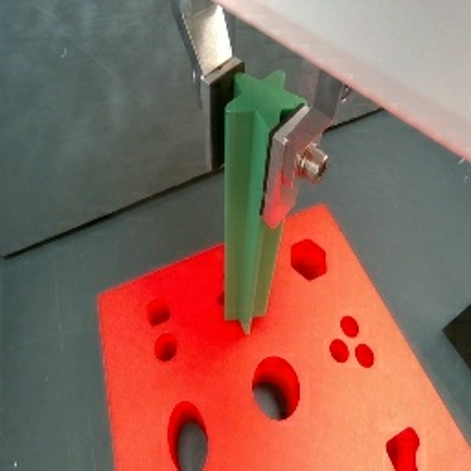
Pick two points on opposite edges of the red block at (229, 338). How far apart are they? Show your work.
Physical size ≈ 24.4 cm
Edge pixels: (102, 338), (403, 338)
Apparent size = 403 − 102 = 301 px
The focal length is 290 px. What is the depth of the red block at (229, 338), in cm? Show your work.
Depth = focal length × physical size ÷ apparent size = 290 × 24.4 ÷ 301 = 23.5 cm
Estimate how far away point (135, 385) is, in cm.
21.3
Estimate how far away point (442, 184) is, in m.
0.39
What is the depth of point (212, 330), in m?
0.23
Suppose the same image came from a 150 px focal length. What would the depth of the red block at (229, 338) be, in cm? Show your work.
Depth = focal length × physical size ÷ apparent size = 150 × 24.4 ÷ 301 = 12.2 cm
